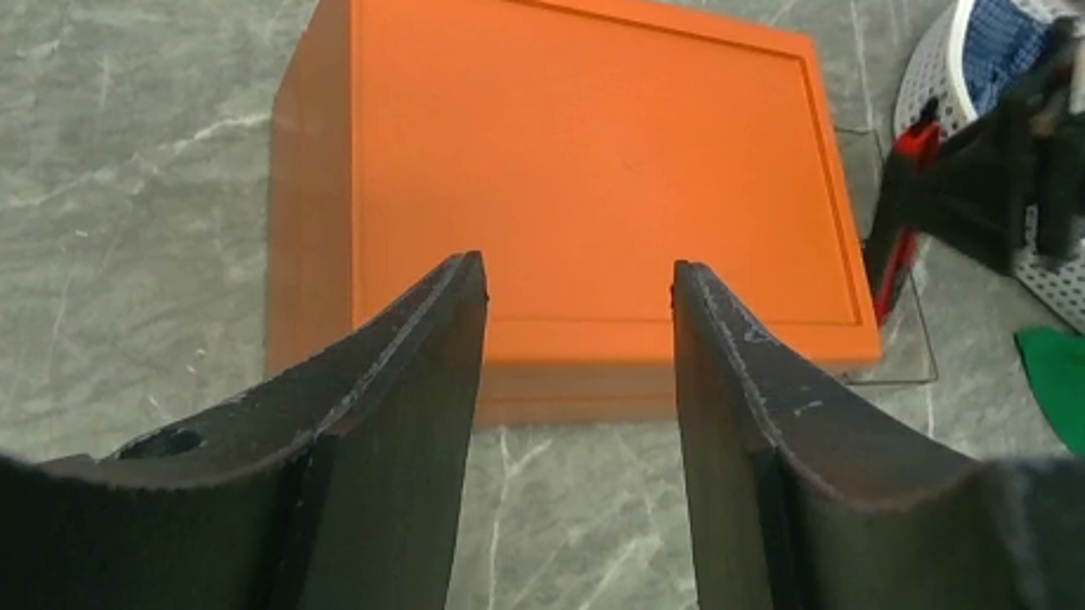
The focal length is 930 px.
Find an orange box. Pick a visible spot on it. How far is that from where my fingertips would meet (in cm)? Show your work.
Where the fingertips would meet: pixel (576, 279), depth ≈ 14.9 cm
Orange box: pixel (568, 152), depth ≈ 36.3 cm
Ahead = object depth - fingertip depth = 36.3 - 14.9 = 21.4 cm
Right of the fingertips ≈ -1.2 cm
Down from the fingertips ≈ -2.4 cm
Distance = sqrt(ahead^2 + right^2 + down^2) = sqrt(21.4^2 + (-1.2)^2 + (-2.4)^2) = 21.6 cm
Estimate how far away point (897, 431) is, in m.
0.082
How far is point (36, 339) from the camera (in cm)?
37.5
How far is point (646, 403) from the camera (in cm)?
44.1
